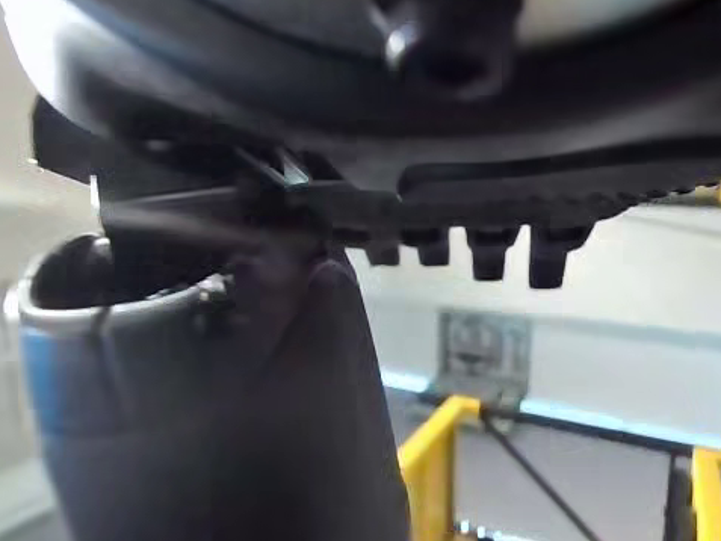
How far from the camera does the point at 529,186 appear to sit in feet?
0.213

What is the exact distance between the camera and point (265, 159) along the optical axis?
65mm

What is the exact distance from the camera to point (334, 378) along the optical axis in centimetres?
6.4

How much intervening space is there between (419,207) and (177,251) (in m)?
0.035

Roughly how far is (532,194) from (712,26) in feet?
0.092

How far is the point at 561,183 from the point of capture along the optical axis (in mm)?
64

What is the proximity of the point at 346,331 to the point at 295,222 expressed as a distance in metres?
0.017

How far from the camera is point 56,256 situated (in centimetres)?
7.2

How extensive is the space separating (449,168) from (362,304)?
0.025 meters

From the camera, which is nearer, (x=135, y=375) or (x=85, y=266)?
(x=135, y=375)

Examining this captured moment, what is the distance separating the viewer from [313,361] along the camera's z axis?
6.2cm

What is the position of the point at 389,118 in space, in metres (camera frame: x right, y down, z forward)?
(0.004, -0.019, 0.057)

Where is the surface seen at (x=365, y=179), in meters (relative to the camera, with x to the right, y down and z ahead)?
(0.001, -0.013, 0.065)

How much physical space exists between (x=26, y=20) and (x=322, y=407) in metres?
0.057

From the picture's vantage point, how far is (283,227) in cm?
6.6

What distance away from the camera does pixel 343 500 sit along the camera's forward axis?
0.211 ft

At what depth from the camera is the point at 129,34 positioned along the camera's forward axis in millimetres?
54

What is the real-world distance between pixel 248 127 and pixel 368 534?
0.060 m

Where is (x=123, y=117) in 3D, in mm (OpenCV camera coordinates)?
(-30, -19, 63)
